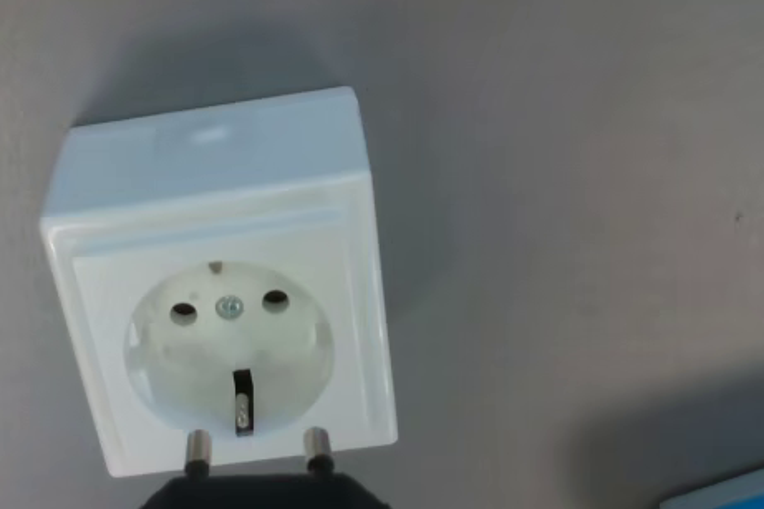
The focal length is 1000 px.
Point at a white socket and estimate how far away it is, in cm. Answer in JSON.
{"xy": [211, 242], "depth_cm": 17.9}
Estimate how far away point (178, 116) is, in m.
0.214
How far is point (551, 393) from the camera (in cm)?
25.4
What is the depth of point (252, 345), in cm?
20.8
